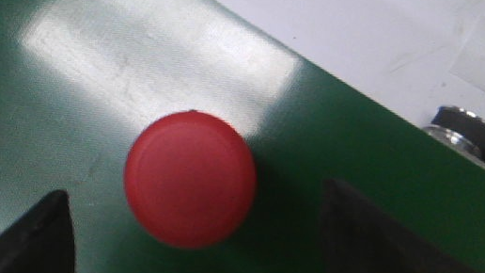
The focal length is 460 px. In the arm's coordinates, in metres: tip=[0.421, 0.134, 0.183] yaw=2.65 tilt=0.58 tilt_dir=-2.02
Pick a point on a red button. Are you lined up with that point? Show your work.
Red button: pixel (189, 174)
Going straight down, the gripper lands at: (205, 219)
Error right in the picture ≈ -0.005 m
Error up in the picture ≈ 0.013 m
Picture right, in the arm's axes = (cos(yaw), sin(yaw)) = (cos(2.65), sin(2.65)) = (-0.882, 0.472)
Picture up, in the arm's axes = (-sin(yaw), cos(yaw)) = (-0.472, -0.882)
Move = error right × picture right + error up × picture up = -0.005 × (-0.882, 0.472) + 0.013 × (-0.472, -0.882) = (-0.002, -0.014) m
New position = tip + move = (0.421, 0.134) + (-0.002, -0.014) = (0.419, 0.120) m
Length of the move = √((-0.002)² + (-0.014)²) = 0.014 m
Lined up (within 0.02 m)? 0.014 < 0.02, so yes
